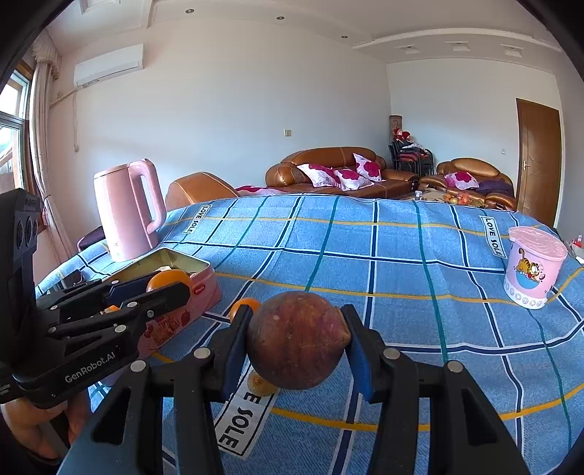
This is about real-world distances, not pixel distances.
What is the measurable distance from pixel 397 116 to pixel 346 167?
6.844 feet

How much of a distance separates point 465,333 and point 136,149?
2.52 metres

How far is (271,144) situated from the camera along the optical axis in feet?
8.19

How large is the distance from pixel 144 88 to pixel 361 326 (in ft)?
8.67

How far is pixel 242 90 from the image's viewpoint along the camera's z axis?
80.16 inches

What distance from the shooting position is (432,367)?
0.07 m

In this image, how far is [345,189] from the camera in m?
2.30

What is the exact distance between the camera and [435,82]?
8.189 feet

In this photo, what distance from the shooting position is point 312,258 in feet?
1.08

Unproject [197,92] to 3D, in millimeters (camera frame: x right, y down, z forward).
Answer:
(-1031, -1681, 1766)

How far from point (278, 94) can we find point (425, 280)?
9.432 ft

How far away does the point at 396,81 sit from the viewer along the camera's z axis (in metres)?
3.06

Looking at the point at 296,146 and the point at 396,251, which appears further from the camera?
the point at 296,146

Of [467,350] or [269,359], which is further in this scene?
[467,350]

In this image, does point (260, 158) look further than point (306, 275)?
Yes

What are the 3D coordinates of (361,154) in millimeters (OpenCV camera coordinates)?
(985, -1424, 2984)

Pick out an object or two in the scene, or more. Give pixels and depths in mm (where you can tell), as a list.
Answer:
- loose mandarin (233, 311)
- little yellowish fruit (259, 384): 142 mm

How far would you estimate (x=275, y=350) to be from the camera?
8.4cm
